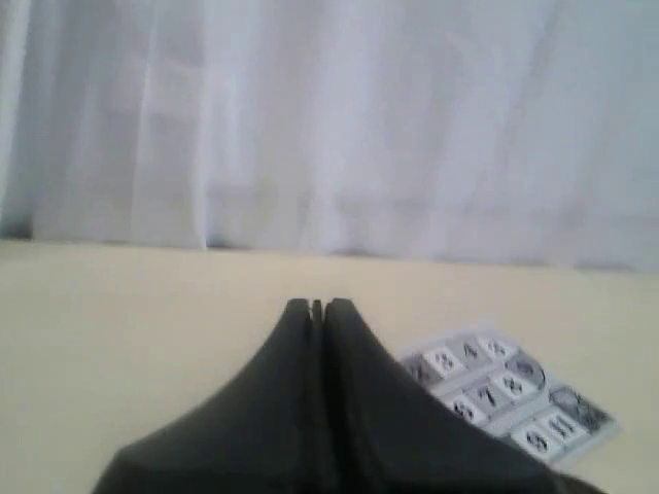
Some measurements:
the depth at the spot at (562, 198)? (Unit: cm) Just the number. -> 84.5
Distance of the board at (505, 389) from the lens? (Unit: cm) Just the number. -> 60.7
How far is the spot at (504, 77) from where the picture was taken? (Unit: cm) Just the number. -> 72.1
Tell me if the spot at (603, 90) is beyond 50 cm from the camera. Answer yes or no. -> Yes.
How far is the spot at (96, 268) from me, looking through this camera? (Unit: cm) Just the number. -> 67.8
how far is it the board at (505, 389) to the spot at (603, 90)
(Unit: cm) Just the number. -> 47.1
